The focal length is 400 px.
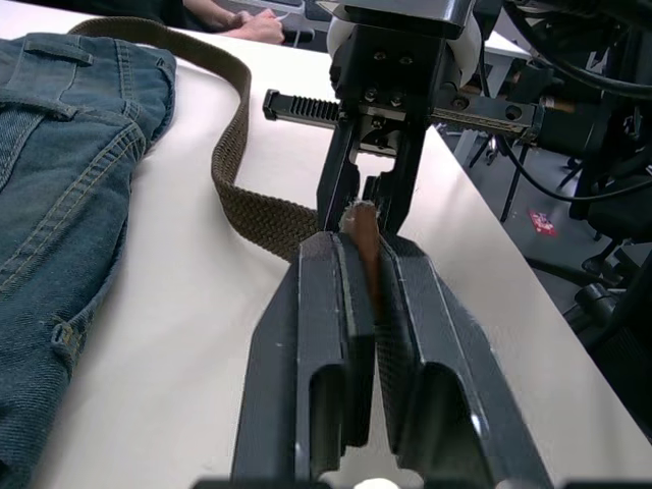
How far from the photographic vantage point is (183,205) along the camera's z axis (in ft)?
0.876

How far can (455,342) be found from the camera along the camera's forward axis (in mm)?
62

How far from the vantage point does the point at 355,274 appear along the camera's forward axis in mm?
73

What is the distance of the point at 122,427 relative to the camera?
0.151 meters

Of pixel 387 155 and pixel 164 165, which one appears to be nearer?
pixel 387 155

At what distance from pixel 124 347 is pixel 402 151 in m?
0.148

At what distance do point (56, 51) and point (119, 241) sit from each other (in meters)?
0.266

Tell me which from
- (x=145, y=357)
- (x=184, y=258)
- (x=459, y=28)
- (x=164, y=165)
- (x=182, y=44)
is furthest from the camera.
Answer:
(x=182, y=44)

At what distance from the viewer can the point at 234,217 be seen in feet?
0.758

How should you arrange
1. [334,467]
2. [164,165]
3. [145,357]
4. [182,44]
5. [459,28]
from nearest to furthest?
[334,467], [459,28], [145,357], [164,165], [182,44]

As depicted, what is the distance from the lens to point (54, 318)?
156mm

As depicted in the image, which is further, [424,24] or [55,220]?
[55,220]

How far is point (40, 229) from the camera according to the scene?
0.192 metres

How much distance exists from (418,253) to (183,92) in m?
0.403

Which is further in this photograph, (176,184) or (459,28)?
(176,184)

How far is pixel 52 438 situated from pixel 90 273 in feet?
0.226

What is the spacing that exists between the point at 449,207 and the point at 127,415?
0.269 meters

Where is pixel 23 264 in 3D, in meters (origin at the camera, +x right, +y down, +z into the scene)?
(-0.131, 0.009, 0.175)

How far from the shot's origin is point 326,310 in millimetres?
65

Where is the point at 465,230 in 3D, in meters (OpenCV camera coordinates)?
(0.109, -0.009, 0.306)

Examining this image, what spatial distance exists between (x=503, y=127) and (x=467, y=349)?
13.5cm

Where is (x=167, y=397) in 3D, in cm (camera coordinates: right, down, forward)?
(-6.3, 6.3, 16.3)

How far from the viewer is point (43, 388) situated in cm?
13.8
